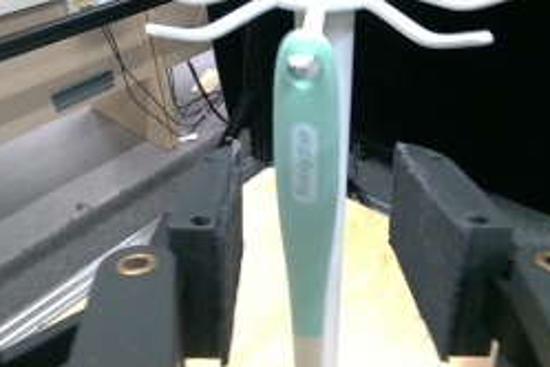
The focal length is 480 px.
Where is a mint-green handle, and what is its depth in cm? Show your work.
Position in the image: (305, 131)
Edge pixels: (277, 183), (337, 181)
Apparent size = √((337 − 277)² + (183 − 181)²) = 60 px
Actual size ≈ 1.7 cm
Depth = focal length × actual size ÷ apparent size = 480 × 1.7 ÷ 60 = 13.6 cm
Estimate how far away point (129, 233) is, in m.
1.548
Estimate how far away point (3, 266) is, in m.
1.448
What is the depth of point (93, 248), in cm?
149.8
